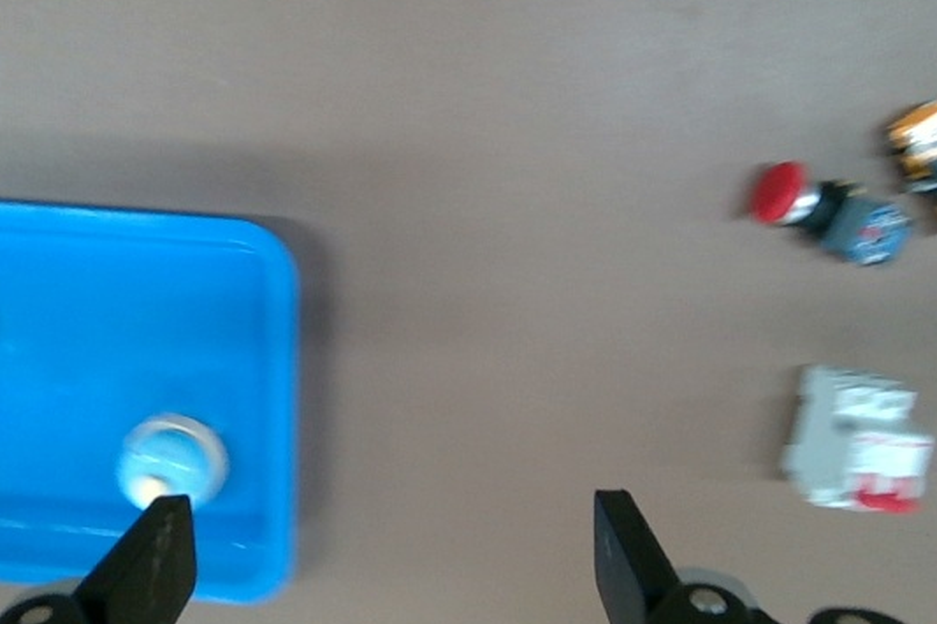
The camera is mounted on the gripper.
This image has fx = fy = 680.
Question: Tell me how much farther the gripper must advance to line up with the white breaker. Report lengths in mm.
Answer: 203 mm

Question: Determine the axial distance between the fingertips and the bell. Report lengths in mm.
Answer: 258 mm

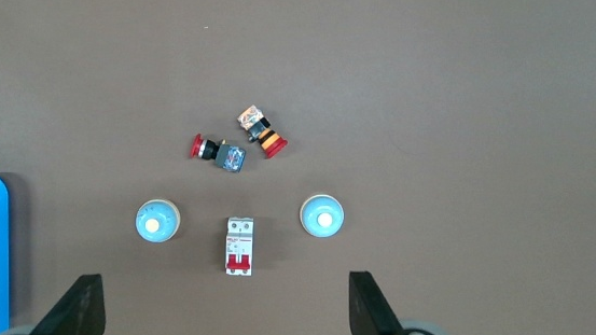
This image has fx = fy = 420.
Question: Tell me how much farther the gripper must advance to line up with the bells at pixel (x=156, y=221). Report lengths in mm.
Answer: 415 mm

